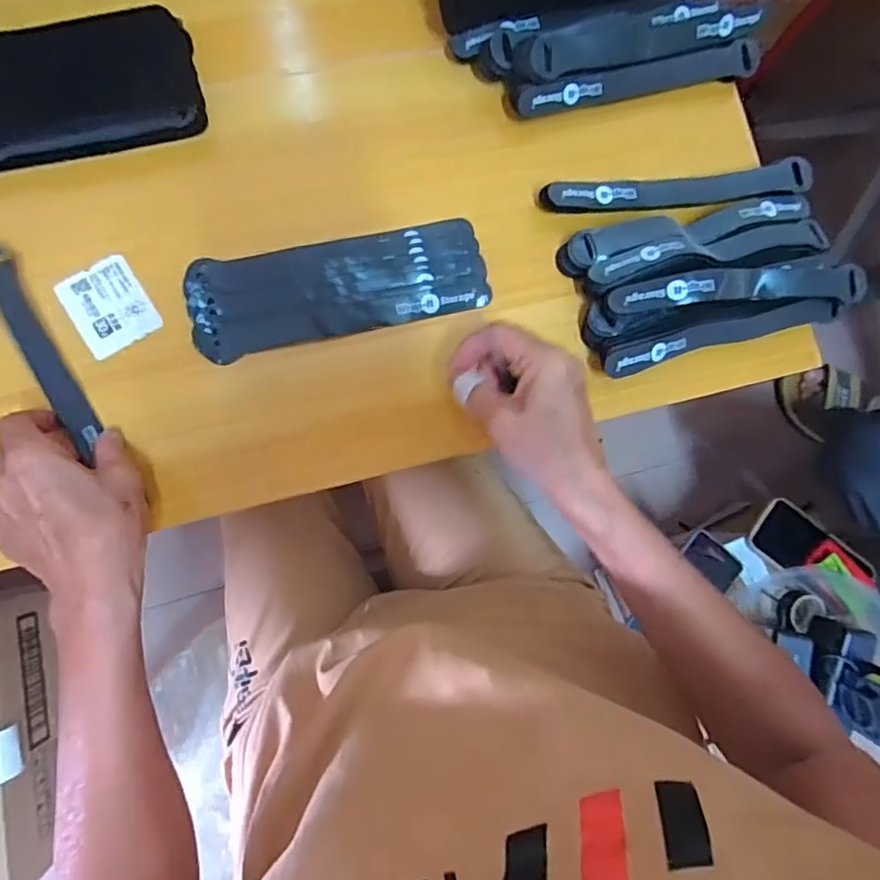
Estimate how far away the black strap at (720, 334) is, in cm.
42.4
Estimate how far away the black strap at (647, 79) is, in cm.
44.1
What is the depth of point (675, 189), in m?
0.421
